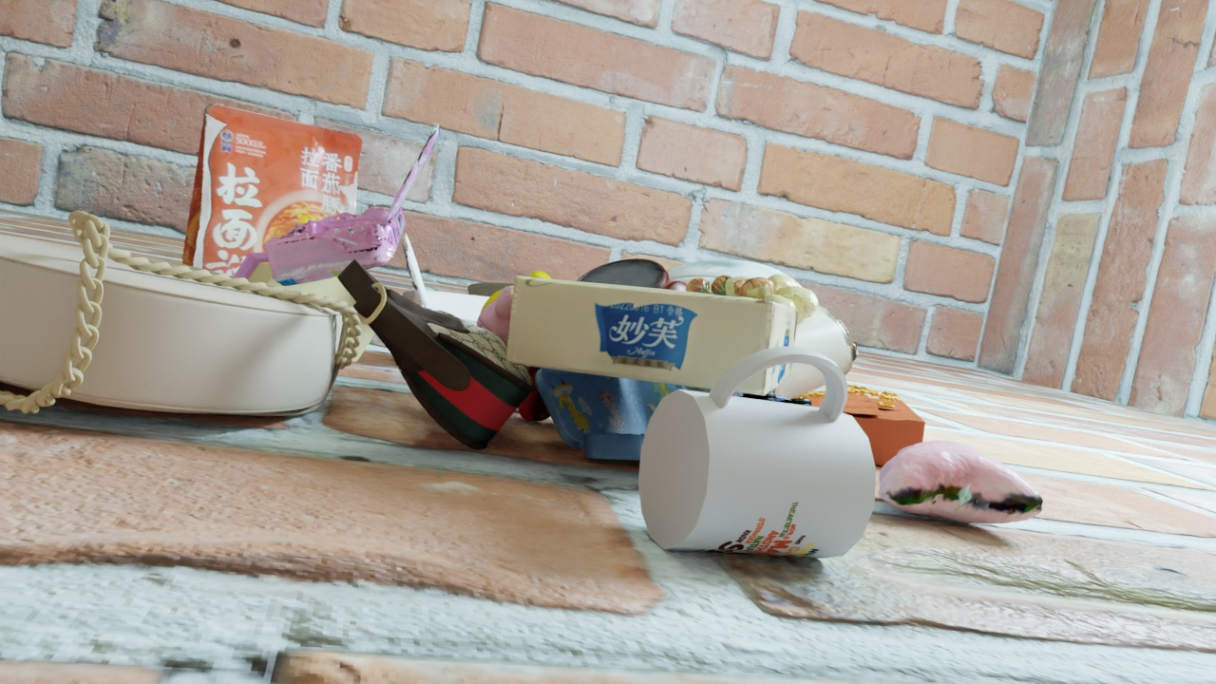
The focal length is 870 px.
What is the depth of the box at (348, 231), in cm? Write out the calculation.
Edge pixels: (265, 252), (440, 133)
Real size ≈ 16.6 cm
Size in pixels = sqrt((440 - 265)^2 + (252 - 133)^2) = 212 px
Depth = focal length * real size / size in pixels = 870 * 16.6 / 212 = 68.1 cm
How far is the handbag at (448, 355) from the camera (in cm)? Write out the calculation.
Edge pixels: (343, 270), (509, 418)
Real size ≈ 14.1 cm
Size in pixels = sqrt((509 - 343)^2 + (418 - 270)^2) = 222 px
Depth = focal length * real size / size in pixels = 870 * 14.1 / 222 = 55.3 cm
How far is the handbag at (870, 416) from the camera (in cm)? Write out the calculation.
Edge pixels: (805, 393), (884, 464)
Real size ≈ 10.0 cm
Size in pixels = sqrt((884 - 805)^2 + (464 - 393)^2) = 106 px
Depth = focal length * real size / size in pixels = 870 * 10.0 / 106 = 82.1 cm
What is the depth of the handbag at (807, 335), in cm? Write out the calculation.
Edge pixels: (703, 261), (820, 389)
Real size ≈ 15.5 cm
Size in pixels = sqrt((820 - 703)^2 + (389 - 261)^2) = 173 px
Depth = focal length * real size / size in pixels = 870 * 15.5 / 173 = 77.9 cm
